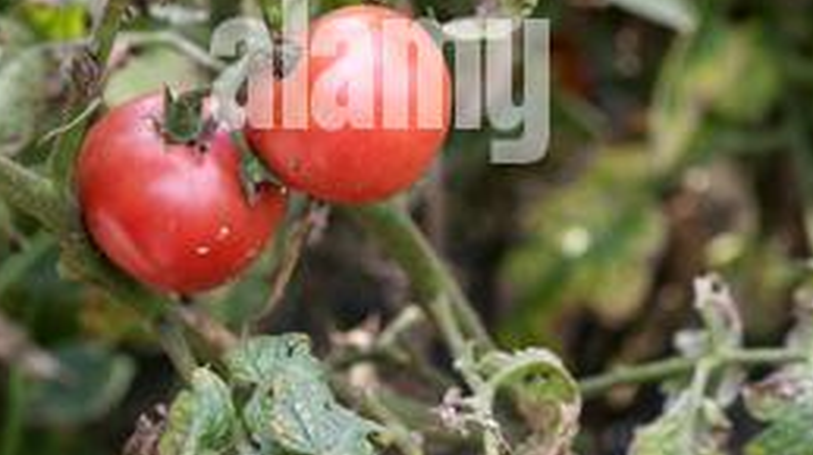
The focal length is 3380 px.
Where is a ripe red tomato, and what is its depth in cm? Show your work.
Location: (171, 202)
Opposite edges: (86, 139), (252, 258)
Size in pixels = √((252 − 86)² + (258 − 139)²) = 204 px
True size ≈ 5.5 cm
Depth = focal length × true size ÷ size in pixels = 3380 × 5.5 ÷ 204 = 91.1 cm
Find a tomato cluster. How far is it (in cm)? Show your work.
Location: (299, 136)
Opposite edges: (92, 236), (444, 64)
Size in pixels = √((444 − 92)² + (236 − 64)²) = 392 px
True size ≈ 10.4 cm
Depth = focal length × true size ÷ size in pixels = 3380 × 10.4 ÷ 392 = 89.7 cm
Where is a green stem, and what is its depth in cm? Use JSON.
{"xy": [478, 337], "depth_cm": 102.3}
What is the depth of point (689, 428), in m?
0.987
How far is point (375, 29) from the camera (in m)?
0.884
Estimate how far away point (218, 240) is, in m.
0.908
